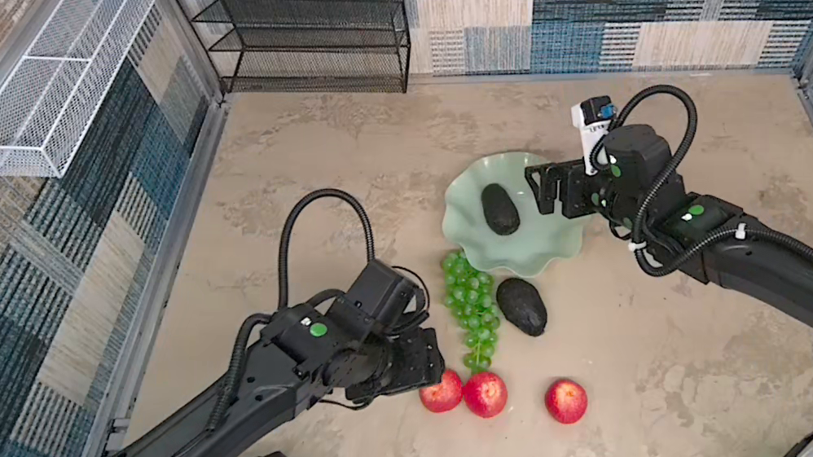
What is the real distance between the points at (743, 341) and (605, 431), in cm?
24.6
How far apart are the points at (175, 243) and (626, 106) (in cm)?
79.3
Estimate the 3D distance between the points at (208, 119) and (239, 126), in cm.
10.9
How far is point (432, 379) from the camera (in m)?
0.716
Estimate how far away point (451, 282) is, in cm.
90.6
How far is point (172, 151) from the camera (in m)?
1.118
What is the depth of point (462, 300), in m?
0.889
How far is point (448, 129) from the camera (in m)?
1.160
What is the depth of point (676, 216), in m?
0.641
